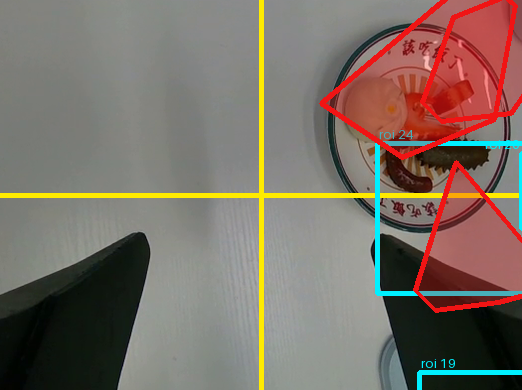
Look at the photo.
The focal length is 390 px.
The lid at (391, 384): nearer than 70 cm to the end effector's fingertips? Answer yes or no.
yes

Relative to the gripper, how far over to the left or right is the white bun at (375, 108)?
9.4 cm right

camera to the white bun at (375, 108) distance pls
about 33.3 cm

